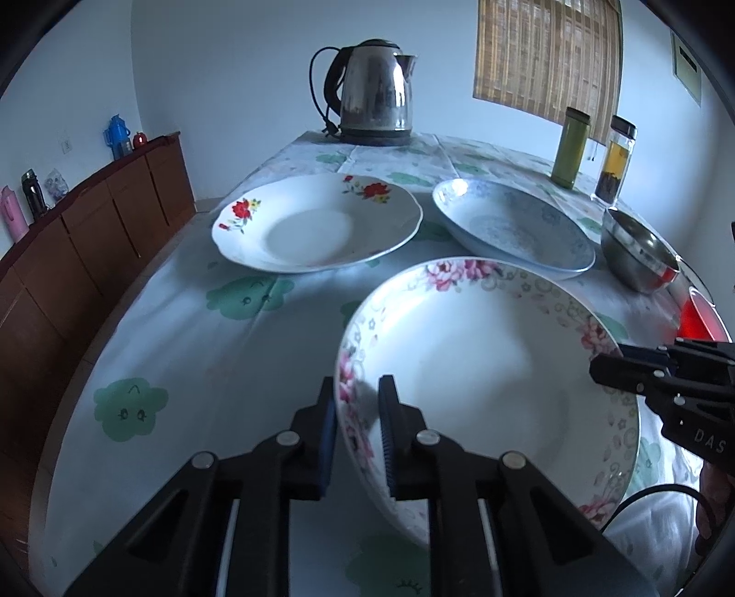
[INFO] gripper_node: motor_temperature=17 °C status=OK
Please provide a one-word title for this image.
Tableware

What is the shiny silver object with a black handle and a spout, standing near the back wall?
It is an electric kettle.

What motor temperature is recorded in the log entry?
The recorded motor temperature is 17 °C.

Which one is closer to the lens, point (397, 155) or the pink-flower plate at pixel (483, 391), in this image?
the pink-flower plate at pixel (483, 391)

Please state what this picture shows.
The picture shows black gripper jaws around the edge of a floral plate on a table that also holds other dishes, a metal bowl, two jars and a kettle.

